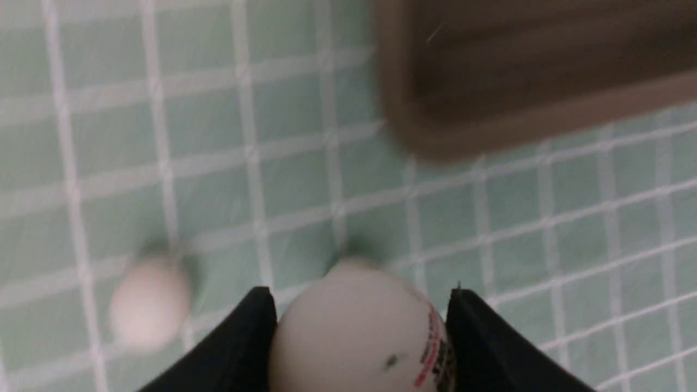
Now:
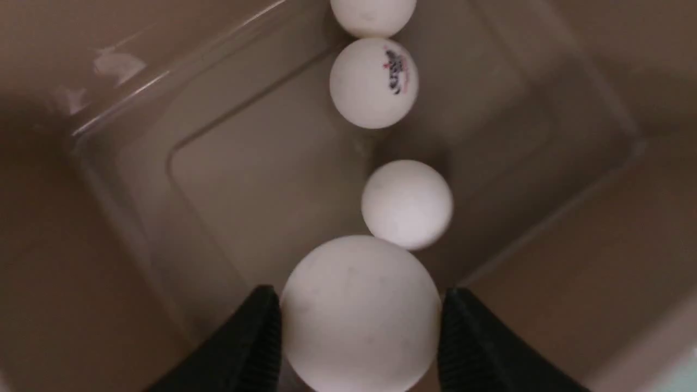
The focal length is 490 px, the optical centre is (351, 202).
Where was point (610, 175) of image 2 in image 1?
out of view
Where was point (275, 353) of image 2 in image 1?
on the gripper
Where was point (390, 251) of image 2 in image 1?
moved
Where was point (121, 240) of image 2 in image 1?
out of view
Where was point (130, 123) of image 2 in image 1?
out of view
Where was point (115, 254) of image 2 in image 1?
out of view
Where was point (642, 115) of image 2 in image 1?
out of view
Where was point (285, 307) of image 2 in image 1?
on the gripper
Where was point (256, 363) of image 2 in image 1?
on the gripper
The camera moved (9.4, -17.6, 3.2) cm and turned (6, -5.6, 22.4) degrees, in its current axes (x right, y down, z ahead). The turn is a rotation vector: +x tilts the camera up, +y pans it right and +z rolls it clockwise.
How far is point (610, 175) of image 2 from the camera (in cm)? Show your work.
Same point in image 1: out of view, so can't triangulate
Depth ≈ 26.5 cm
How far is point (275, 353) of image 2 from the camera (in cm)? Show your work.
Same point in image 1: it moves with the camera, so can't triangulate
Depth ≈ 10.7 cm
